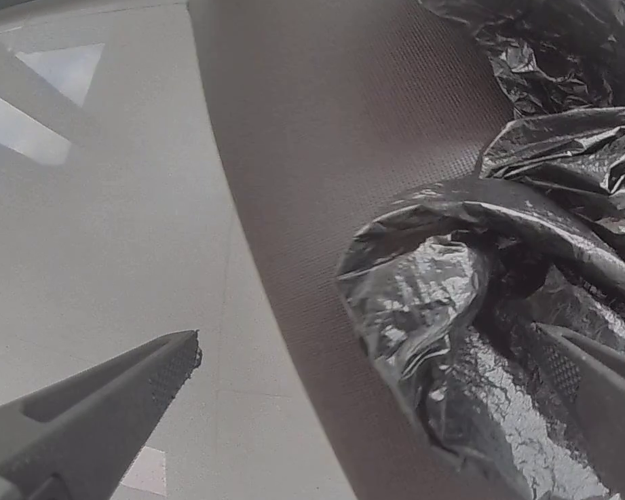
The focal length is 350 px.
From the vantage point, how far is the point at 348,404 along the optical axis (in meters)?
0.136

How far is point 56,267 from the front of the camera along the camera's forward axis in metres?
0.600

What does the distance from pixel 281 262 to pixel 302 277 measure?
11 mm

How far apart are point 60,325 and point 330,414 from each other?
653mm

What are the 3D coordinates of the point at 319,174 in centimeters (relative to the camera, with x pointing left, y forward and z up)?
(-0.3, 15.1, 3.3)

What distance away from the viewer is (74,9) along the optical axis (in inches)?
26.40

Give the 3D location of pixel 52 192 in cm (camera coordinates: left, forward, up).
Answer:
(52.2, 61.8, 8.8)

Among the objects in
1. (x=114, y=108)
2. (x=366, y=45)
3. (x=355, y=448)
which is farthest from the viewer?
(x=114, y=108)

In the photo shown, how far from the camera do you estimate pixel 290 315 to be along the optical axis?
0.479 ft

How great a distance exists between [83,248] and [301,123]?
613 millimetres

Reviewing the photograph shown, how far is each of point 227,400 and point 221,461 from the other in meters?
0.107

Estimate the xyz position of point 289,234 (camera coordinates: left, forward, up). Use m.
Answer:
(0.010, 0.150, 0.006)

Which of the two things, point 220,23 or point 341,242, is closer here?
point 341,242

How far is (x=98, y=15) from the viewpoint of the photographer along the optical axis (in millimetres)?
663

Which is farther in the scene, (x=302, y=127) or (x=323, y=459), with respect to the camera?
(x=323, y=459)

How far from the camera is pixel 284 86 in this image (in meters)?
0.160

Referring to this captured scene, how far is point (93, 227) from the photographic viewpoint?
0.604 m

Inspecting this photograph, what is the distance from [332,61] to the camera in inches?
6.17

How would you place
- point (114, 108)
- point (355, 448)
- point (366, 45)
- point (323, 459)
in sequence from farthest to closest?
point (114, 108) → point (323, 459) → point (366, 45) → point (355, 448)

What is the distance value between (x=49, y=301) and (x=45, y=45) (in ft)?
2.037

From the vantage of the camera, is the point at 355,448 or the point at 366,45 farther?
the point at 366,45

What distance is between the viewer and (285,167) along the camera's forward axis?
154mm

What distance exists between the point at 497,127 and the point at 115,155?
0.680m
